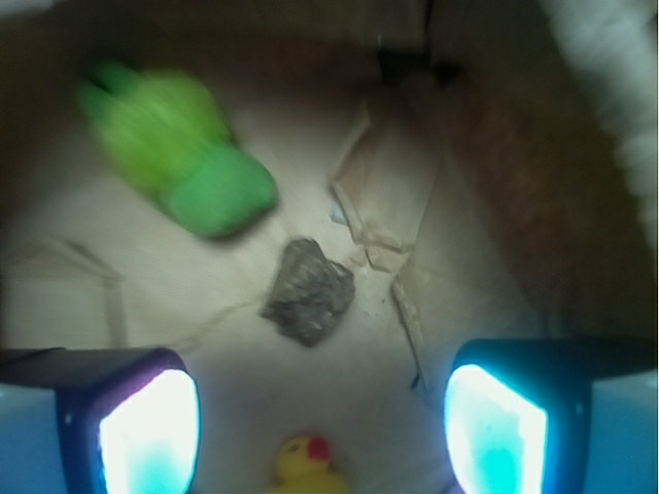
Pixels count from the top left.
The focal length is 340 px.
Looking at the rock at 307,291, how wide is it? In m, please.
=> 0.031
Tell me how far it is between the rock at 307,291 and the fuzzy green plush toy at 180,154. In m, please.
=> 0.065
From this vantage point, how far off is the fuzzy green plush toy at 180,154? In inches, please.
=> 4.3
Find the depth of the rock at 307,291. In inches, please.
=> 5.1
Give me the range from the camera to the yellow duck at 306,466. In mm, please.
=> 120
